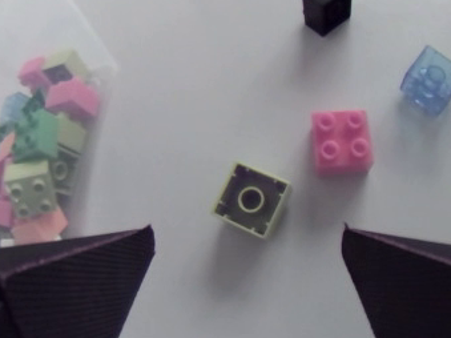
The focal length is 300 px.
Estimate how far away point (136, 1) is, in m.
0.259
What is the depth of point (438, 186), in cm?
15.3
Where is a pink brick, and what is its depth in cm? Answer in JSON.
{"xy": [341, 127], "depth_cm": 15.7}
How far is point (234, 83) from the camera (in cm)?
20.2
